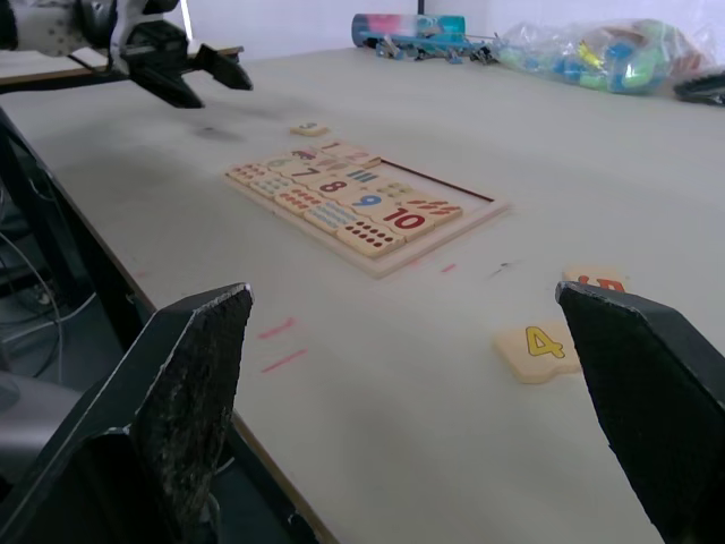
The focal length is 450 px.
**what is distance of the point at x=488, y=478 to the camera
A rough figure will do.**
14 centimetres

**Q: distance between the point at x=488, y=478 and the point at x=272, y=203? A rough figure will do.**
23 centimetres

**Depth to the point at x=223, y=309, please. A rough figure will do.**
9 centimetres

**Tell me if the point at x=280, y=230 is beyond 16 centimetres from the camera. Answer yes or no.**
yes

